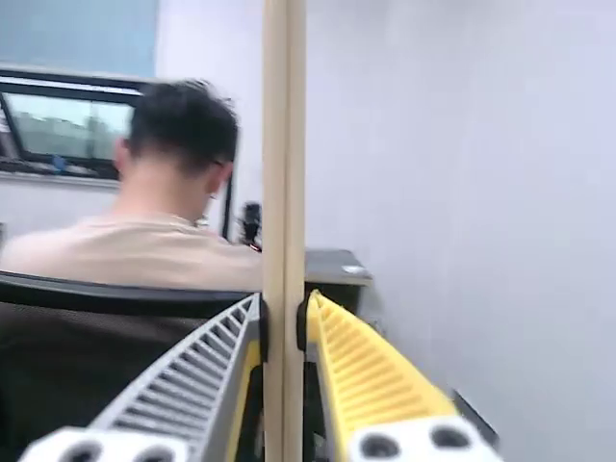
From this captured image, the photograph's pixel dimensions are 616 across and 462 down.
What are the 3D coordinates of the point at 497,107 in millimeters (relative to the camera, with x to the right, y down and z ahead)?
(708, -417, 1547)

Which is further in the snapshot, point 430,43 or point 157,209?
point 430,43

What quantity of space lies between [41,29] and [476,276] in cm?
238.7

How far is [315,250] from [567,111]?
1301 mm

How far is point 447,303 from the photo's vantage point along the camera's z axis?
1.774 metres

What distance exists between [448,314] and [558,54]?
0.994 meters

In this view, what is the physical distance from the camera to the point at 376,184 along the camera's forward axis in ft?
7.008

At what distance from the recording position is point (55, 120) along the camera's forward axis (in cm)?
233.8

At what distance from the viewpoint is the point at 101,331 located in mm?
534

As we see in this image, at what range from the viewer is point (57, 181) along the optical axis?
7.810 feet

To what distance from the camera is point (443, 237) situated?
6.258 feet

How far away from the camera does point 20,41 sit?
224.2cm

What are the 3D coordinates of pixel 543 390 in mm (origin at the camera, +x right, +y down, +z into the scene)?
(658, 439, 1167)

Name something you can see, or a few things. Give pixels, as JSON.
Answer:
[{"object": "chopstick", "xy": [284, 192]}]

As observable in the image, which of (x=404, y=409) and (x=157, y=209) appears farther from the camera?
(x=157, y=209)

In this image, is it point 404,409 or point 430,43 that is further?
point 430,43

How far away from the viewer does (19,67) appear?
7.424 ft

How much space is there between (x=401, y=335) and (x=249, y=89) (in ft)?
4.717
